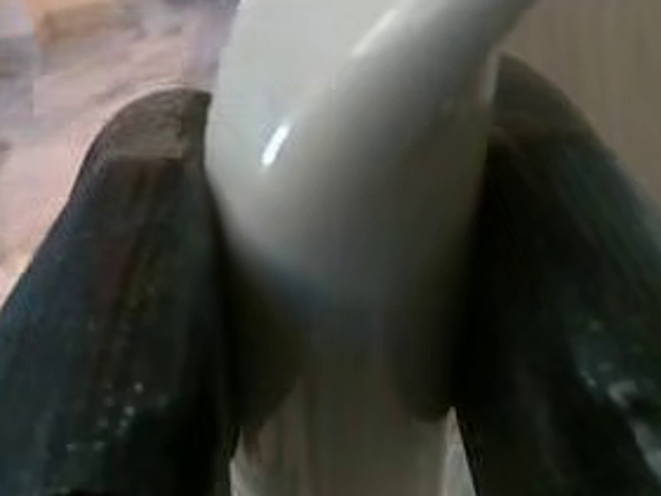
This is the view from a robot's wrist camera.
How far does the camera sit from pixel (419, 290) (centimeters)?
7.0 cm.
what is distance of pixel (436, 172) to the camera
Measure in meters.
0.063 m.
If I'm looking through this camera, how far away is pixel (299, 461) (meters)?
0.089 m.
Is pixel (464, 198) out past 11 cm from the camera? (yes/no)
No.
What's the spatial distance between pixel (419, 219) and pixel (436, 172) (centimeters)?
0.4 cm.
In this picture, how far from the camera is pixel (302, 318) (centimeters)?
7.2 cm.
